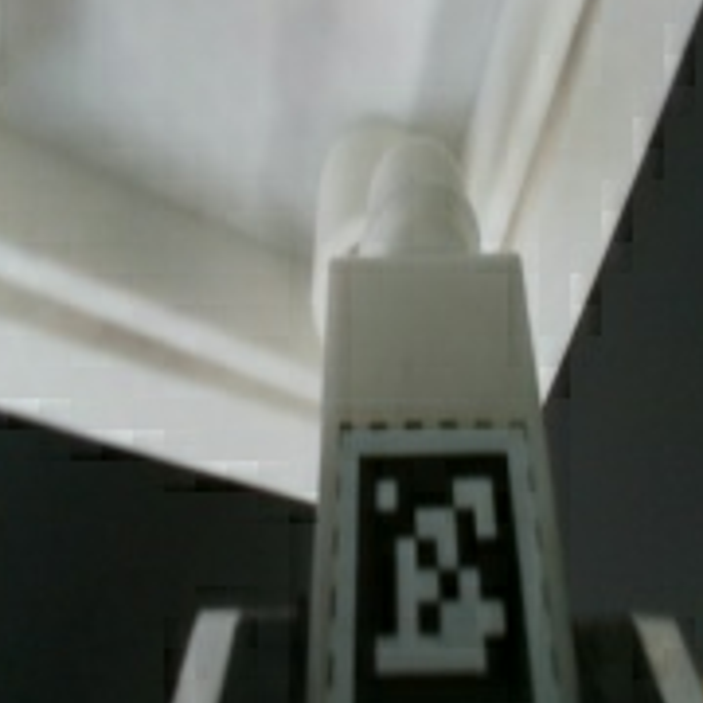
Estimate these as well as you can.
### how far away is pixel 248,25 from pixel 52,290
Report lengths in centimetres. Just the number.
6.4

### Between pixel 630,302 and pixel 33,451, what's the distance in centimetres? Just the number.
20.5

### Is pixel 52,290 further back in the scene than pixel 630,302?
No

